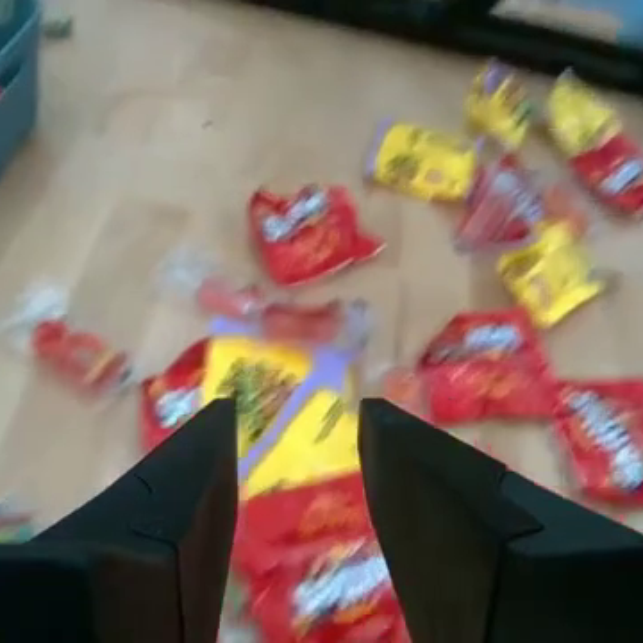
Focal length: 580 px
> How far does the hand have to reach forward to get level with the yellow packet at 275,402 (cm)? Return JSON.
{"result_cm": 16.0}
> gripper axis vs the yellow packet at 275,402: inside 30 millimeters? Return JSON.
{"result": false}
